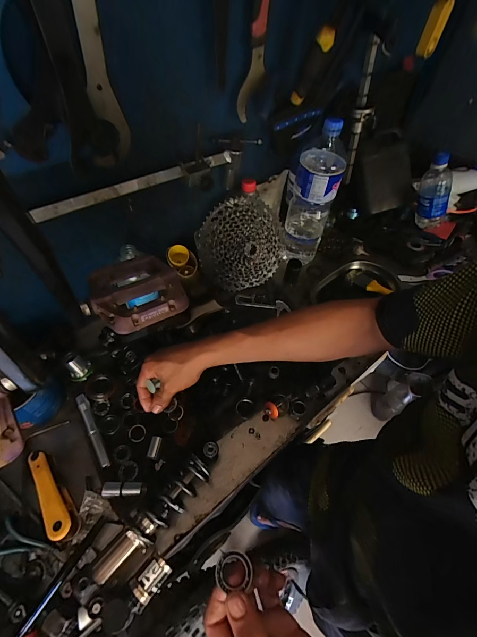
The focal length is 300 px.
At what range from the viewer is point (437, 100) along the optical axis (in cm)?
88.4

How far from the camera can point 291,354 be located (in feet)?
1.442

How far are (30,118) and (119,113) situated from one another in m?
0.113

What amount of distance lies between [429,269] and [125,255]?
0.688m

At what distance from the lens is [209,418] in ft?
1.715

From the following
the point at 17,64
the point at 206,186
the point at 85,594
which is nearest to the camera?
the point at 17,64

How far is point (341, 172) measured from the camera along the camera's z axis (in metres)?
0.571

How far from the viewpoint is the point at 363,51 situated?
1.813 feet

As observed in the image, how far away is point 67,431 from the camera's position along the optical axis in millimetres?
509

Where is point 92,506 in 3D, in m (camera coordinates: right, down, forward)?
(-0.211, 0.271, 0.440)

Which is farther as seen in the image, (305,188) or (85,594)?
(305,188)

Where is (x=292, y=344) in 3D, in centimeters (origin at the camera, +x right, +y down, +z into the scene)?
(7.6, 3.7, 42.9)

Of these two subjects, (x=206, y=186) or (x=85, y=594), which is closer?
(x=85, y=594)

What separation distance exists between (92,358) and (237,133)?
49.3cm

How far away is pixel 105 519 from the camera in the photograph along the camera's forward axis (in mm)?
437

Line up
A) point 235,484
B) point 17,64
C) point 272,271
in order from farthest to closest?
point 272,271
point 235,484
point 17,64

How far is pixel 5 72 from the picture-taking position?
1.032 ft

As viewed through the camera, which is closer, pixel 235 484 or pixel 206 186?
pixel 235 484

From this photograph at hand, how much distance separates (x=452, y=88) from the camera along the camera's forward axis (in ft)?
2.767

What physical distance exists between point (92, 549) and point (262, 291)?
1.748ft

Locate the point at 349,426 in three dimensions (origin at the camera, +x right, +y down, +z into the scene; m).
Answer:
(0.507, 0.495, 1.395)

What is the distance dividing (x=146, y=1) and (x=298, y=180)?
13.63 inches

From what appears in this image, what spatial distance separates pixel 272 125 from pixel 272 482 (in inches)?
28.05
